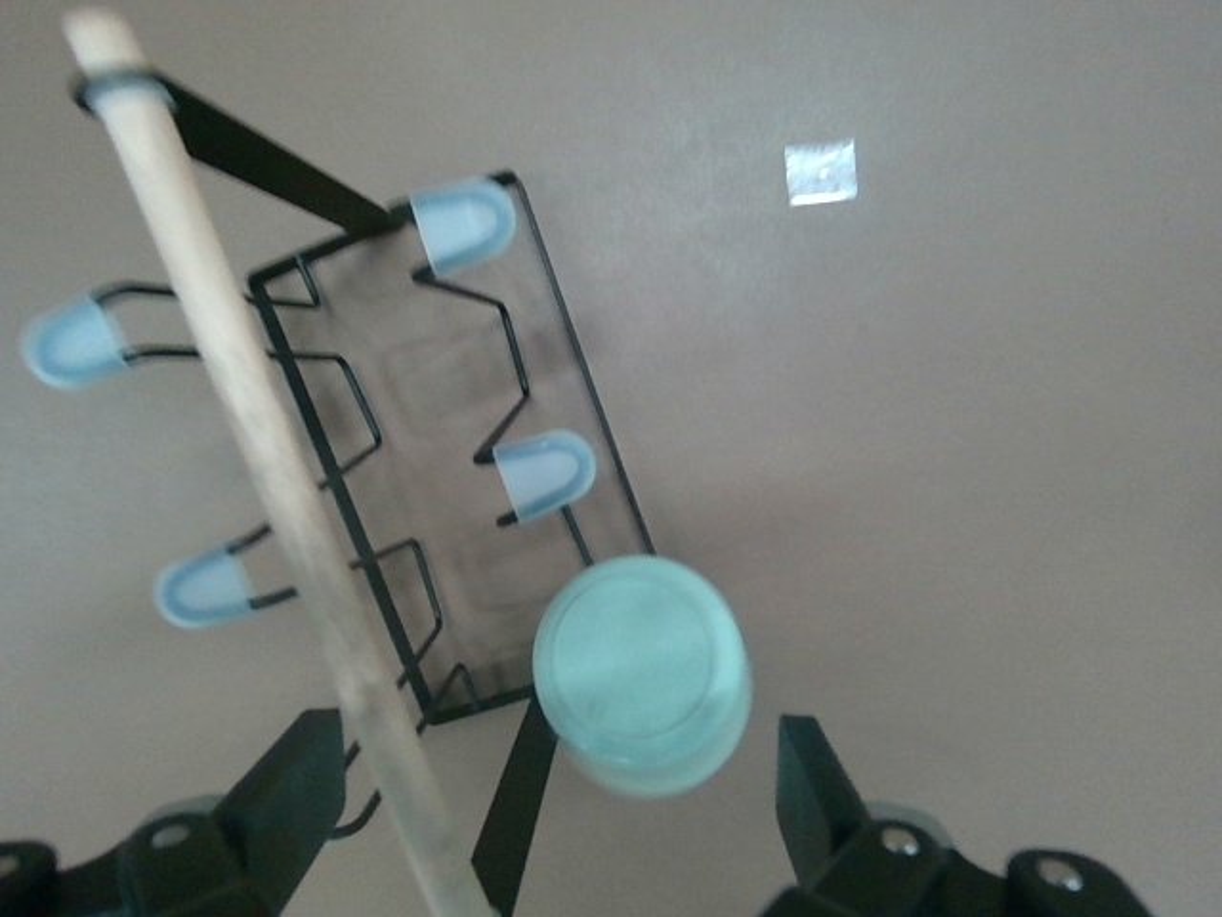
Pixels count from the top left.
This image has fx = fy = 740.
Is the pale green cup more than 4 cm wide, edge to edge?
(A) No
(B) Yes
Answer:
B
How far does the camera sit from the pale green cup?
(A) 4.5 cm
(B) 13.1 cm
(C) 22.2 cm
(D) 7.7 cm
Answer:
C
